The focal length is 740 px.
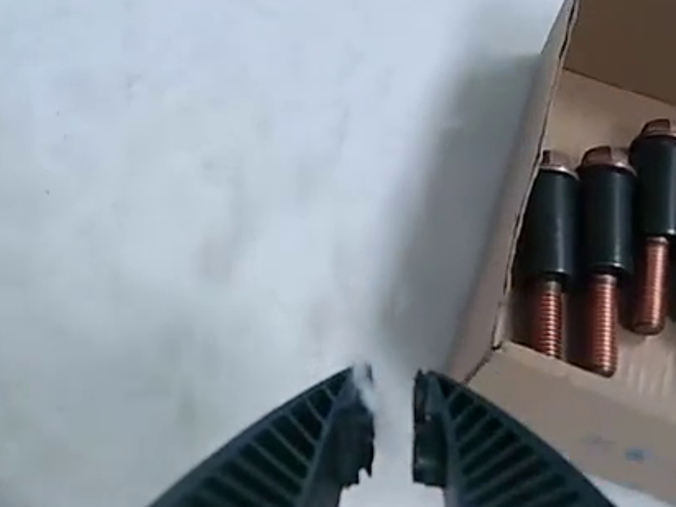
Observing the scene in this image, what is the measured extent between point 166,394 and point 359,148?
10.2cm

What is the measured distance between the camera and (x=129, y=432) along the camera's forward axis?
0.201 metres

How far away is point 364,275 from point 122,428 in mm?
80

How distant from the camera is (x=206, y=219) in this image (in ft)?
0.765

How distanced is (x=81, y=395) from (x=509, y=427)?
130 mm

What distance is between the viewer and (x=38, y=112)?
245mm

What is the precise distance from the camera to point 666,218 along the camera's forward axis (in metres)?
0.238

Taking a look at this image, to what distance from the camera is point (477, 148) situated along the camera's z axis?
0.857 feet

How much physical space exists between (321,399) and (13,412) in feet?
0.355

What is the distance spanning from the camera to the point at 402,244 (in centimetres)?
23.8

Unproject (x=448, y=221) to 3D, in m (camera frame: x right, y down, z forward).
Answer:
(0.037, -0.011, 0.245)

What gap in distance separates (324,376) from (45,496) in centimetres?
7.6

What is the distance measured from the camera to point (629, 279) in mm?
236

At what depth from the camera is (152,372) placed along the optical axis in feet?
0.685

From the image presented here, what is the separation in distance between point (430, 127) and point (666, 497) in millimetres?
144

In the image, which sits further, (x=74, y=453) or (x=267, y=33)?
(x=267, y=33)

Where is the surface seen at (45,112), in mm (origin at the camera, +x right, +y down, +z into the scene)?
(-90, -43, 245)

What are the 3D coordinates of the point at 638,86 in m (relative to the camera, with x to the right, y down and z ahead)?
(0.116, -0.065, 0.279)

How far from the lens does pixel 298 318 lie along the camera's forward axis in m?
0.221

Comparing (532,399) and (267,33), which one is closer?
(532,399)
